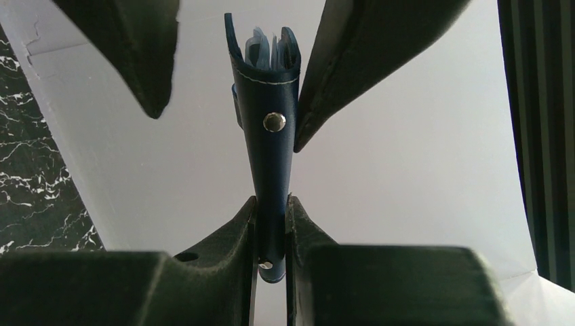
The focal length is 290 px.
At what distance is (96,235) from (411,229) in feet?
2.340

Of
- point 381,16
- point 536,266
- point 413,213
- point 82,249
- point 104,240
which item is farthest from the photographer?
point 536,266

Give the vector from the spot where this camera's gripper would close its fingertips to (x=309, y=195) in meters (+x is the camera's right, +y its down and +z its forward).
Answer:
(0.057, 0.049, 0.521)

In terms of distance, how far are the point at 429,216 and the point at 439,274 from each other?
2.551ft

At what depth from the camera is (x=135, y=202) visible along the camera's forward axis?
62.4 cm

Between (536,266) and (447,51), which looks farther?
(536,266)

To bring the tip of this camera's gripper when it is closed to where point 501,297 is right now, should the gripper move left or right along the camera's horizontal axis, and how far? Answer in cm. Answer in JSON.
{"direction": "right", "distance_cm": 3.0}

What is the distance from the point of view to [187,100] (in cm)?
59.8

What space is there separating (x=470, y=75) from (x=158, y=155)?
716mm

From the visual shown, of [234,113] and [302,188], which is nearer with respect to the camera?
[234,113]

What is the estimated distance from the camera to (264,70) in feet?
0.282

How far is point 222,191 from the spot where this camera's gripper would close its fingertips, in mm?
511

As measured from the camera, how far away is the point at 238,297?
0.225ft

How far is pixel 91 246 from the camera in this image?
584mm

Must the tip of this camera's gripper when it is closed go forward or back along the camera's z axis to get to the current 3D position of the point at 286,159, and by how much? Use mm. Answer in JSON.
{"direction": "back", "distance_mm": 45}

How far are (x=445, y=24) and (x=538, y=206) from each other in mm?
1057

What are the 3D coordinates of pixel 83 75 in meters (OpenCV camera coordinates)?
(-0.399, -0.176, 0.568)

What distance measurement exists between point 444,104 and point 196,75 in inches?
21.72

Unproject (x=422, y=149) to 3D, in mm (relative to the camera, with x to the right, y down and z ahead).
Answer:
(314, -40, 687)

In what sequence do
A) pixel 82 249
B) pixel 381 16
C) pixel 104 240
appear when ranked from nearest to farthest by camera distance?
pixel 381 16
pixel 82 249
pixel 104 240

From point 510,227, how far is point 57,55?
111.6 centimetres

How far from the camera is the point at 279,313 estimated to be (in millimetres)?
717

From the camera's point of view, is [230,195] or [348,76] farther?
[230,195]

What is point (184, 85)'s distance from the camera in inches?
23.31

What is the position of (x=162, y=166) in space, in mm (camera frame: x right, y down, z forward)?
(-264, 0, 616)

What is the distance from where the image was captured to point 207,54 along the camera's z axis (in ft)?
1.922

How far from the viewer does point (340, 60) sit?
0.076 meters
